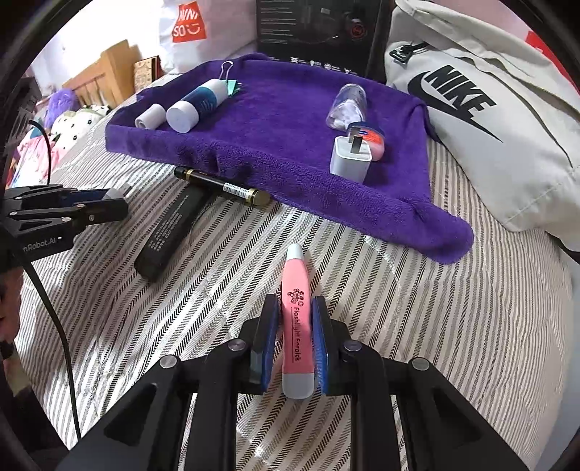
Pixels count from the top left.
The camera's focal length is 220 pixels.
<question>I'd like the distance from the camera to the pink flashlight earpick pen located at (298, 312). Report lengths in meters. Roughly is fine.</question>
<answer>Approx. 0.11 m</answer>
<question>Please verify whether the lens is less than 0.3 m from point (330, 115). Answer yes or no.</question>
<answer>Yes</answer>
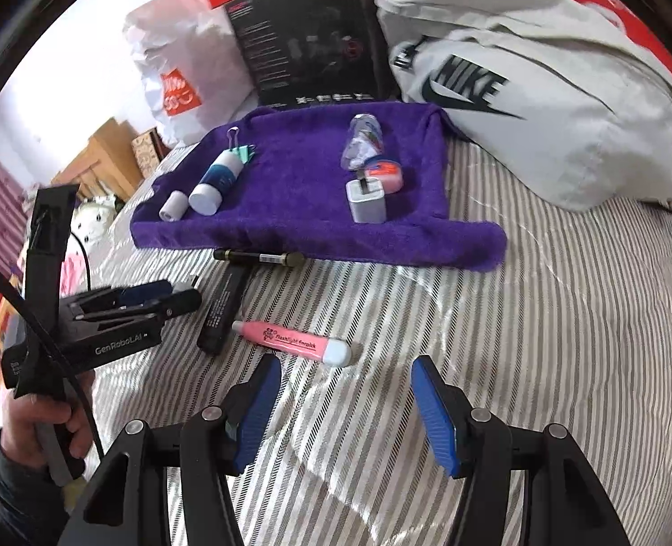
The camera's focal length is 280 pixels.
<question>I'd like the distance from the camera to the striped bedcover located at (543, 344). Report lengths in meters. Roughly is fine.</question>
<answer>Approx. 0.14 m</answer>
<question>Please verify whether the lens is less than 0.2 m from point (278, 154). Answer yes or no.</question>
<answer>No</answer>
